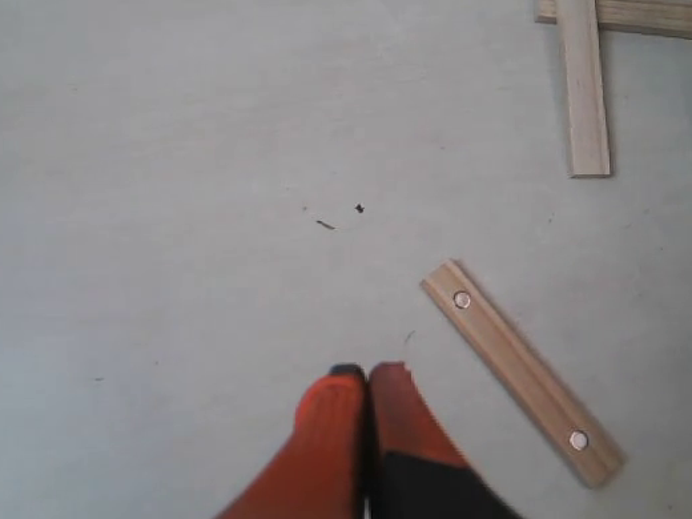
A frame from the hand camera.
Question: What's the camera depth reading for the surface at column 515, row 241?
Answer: 29.7 centimeters

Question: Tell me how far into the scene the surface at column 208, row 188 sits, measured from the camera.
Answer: 29.3 centimeters

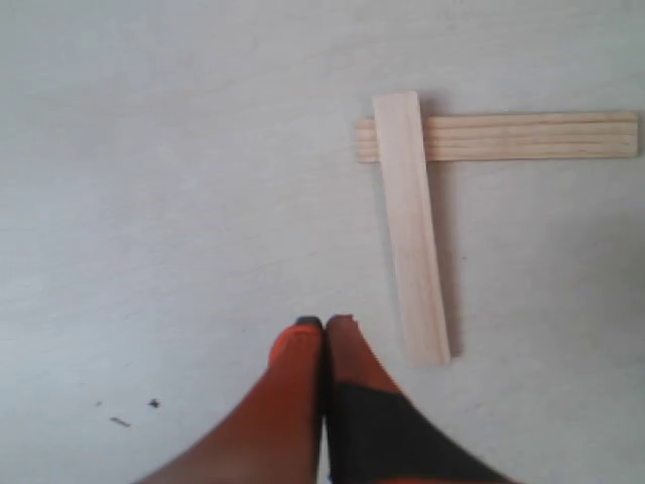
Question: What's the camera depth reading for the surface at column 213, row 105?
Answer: 21.2 centimeters

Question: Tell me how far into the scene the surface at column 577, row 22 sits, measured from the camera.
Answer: 20.2 centimeters

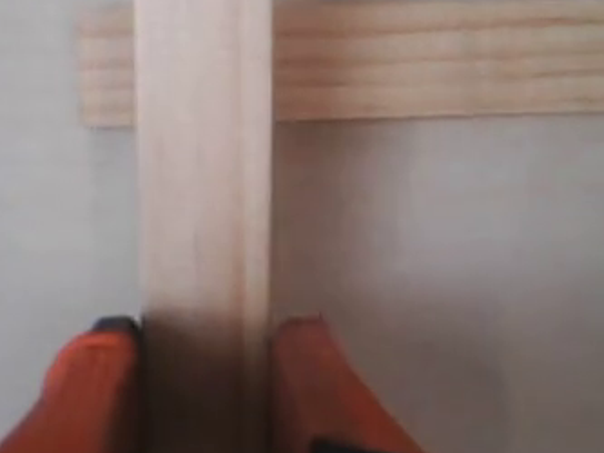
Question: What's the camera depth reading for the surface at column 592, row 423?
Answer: 14.9 centimeters

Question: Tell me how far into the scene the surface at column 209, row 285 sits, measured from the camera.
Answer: 10.7 centimeters

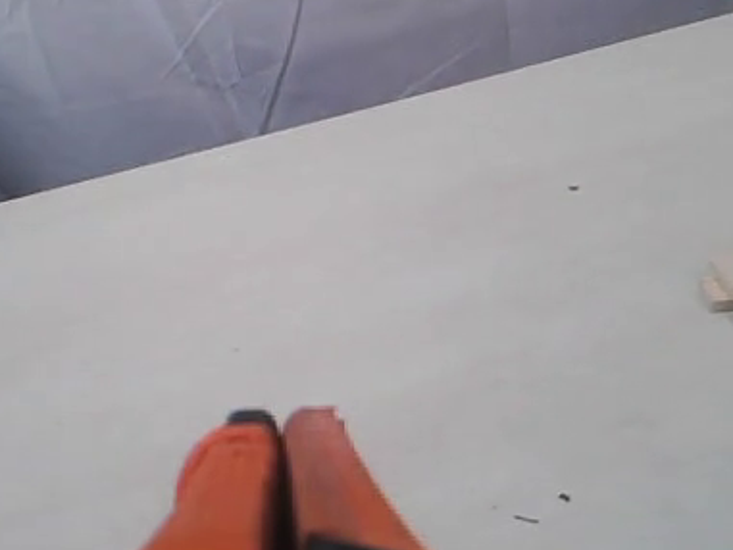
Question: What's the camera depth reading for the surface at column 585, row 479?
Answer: 36.7 centimeters

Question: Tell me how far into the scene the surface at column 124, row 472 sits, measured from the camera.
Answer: 39.9 centimeters

